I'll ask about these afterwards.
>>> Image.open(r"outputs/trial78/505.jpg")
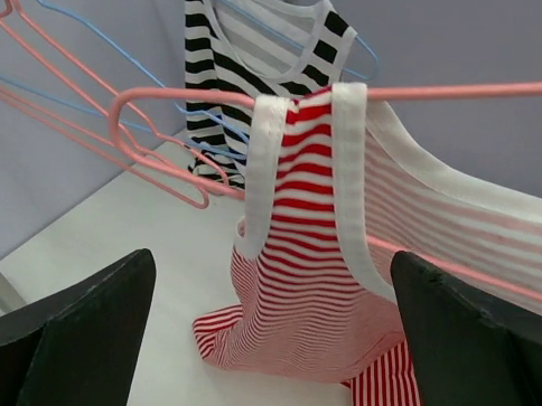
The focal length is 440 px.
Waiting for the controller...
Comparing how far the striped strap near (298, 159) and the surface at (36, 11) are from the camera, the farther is the surface at (36, 11).
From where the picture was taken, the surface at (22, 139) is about 667 mm away.
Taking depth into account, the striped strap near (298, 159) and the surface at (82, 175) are 711 mm apart.
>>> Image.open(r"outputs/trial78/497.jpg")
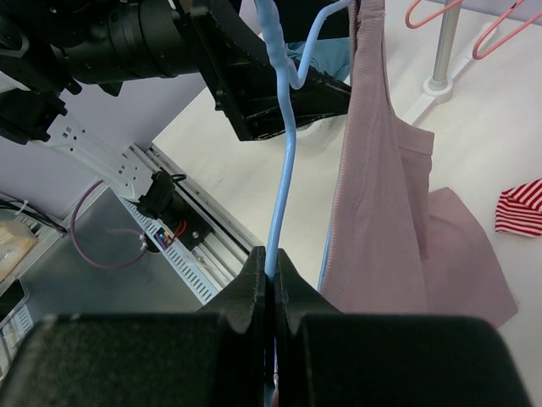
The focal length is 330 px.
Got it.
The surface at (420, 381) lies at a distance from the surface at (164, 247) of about 758 mm.
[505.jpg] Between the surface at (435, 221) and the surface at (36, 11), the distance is 627 mm.
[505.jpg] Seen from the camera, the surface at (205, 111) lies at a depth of 768 mm.
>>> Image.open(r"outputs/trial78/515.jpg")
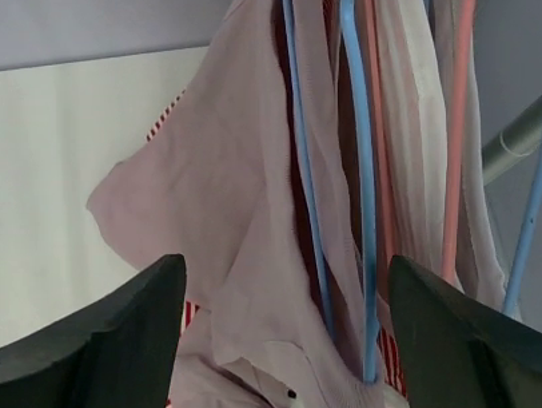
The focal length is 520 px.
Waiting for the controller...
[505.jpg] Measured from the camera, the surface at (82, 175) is 782 mm away.
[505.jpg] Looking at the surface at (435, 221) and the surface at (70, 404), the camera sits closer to the surface at (70, 404).
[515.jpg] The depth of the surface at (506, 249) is 594 mm.
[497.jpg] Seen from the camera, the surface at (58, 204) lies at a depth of 880 mm.
